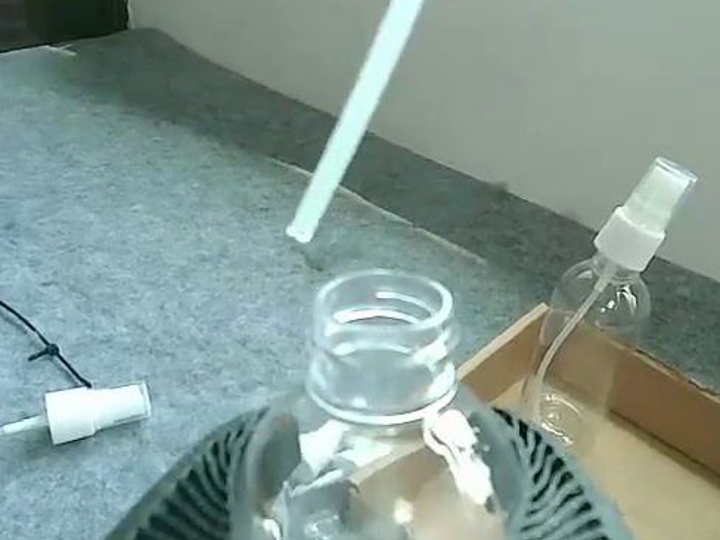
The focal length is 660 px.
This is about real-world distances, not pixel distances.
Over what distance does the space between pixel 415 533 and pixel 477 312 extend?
0.31 m

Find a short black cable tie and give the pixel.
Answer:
(52,350)

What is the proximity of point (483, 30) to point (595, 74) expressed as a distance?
0.09m

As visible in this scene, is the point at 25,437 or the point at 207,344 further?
the point at 207,344

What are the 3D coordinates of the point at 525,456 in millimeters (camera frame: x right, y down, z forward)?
(25, 29, 100)

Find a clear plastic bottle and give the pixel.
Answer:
(381, 363)

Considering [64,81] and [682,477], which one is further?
[64,81]

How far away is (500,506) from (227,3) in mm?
638

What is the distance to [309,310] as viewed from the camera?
0.39m

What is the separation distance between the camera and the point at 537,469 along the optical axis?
9.7cm

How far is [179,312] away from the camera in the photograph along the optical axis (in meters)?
0.38

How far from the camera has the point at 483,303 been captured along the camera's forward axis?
410 mm

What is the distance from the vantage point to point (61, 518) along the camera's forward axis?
277 millimetres

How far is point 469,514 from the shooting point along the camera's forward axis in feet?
0.32

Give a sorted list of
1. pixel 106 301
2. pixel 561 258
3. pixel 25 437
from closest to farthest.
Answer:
pixel 25 437, pixel 106 301, pixel 561 258

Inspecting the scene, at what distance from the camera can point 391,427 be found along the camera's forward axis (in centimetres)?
10.0

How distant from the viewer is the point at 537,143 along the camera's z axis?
495mm

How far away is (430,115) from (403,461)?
18.78 inches

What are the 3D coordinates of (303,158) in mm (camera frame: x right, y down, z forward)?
(-45, -90, 544)
